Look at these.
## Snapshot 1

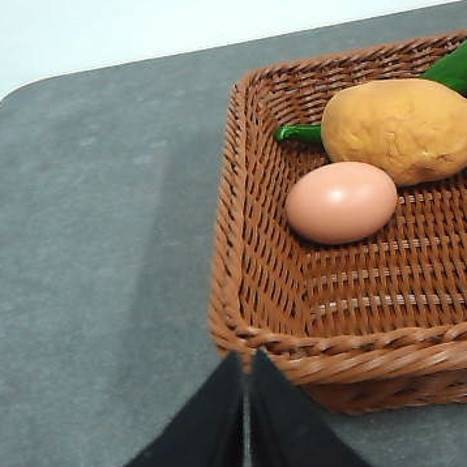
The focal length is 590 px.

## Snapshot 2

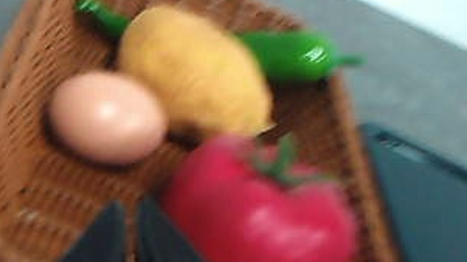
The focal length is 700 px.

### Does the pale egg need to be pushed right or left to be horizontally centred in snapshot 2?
right

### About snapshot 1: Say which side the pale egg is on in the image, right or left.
right

